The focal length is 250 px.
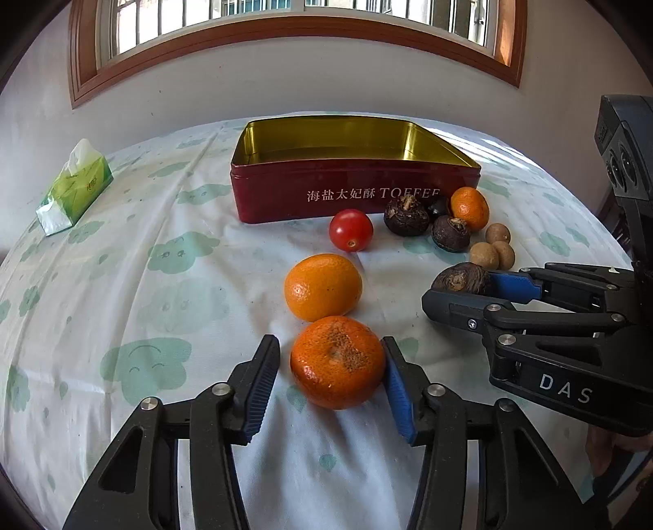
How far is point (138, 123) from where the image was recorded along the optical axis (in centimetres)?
48.4

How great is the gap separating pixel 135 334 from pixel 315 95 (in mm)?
694

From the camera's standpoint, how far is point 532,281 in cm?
11.2

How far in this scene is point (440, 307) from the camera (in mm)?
125

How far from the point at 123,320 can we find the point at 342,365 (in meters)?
0.150

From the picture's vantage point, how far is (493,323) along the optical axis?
0.280ft

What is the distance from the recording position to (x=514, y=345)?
0.064 m

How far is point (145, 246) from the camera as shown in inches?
7.01

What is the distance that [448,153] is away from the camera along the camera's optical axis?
0.806 feet

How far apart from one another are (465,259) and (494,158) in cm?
39.9

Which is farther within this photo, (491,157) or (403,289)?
(491,157)

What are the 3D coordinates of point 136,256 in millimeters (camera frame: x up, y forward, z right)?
(17, 169, -164)

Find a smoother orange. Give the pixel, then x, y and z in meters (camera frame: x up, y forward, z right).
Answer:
(323, 287), at (-0.005, 0.122, -0.003)

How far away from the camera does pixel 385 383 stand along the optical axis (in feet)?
0.320

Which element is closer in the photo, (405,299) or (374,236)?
(405,299)

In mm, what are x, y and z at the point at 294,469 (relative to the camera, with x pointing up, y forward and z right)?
(-84, 85, -15)

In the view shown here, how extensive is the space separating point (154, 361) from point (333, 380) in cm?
10.5

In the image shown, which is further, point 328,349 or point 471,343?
point 471,343
